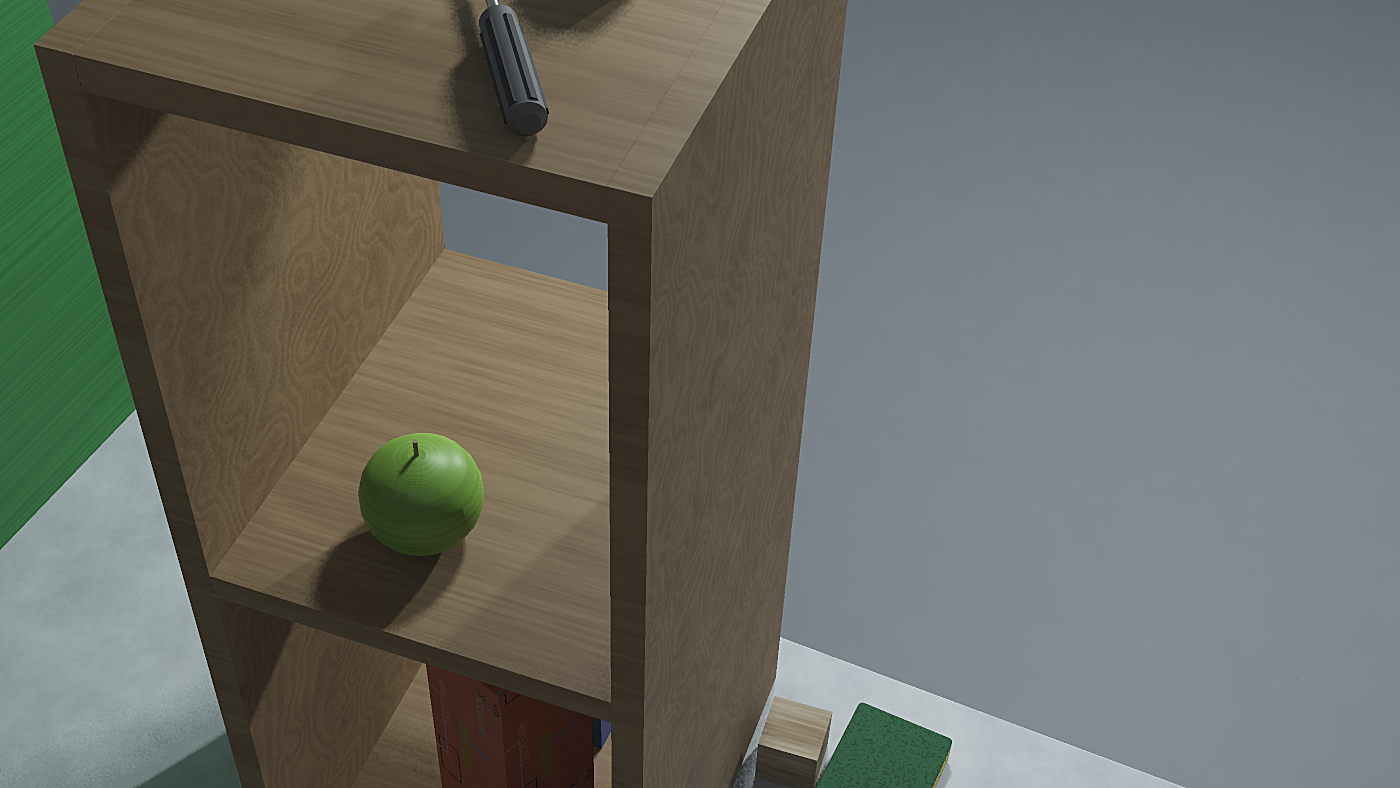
What is the distance between the camera and the screwdriver at (x=512, y=70)? A rough figure will do.
64 centimetres
Give me the range from the camera to the block at (x=793, y=744). A rough figure will do.
117 centimetres
How much distance lies between the block at (x=793, y=744) and the point at (x=702, y=763), point to point? A rough figure will do.
14 centimetres
From where this photo was taken, how far away is the point at (x=702, y=763)? A rough figure will do.
104 centimetres
Compare the depth of the point at (x=1205, y=36) and the point at (x=369, y=98); which is closer to the camera?
The point at (x=369, y=98)
